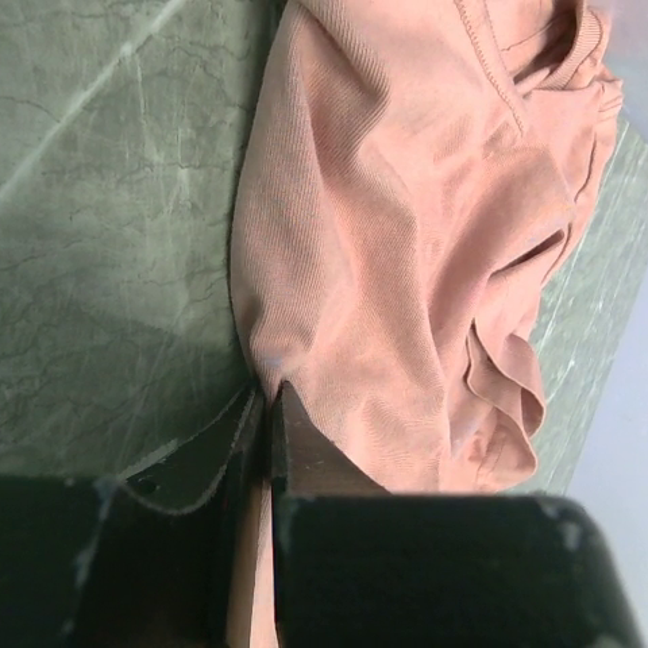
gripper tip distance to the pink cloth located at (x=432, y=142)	0.083m
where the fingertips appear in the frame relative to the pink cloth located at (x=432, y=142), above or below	below
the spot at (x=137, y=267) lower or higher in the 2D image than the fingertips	higher
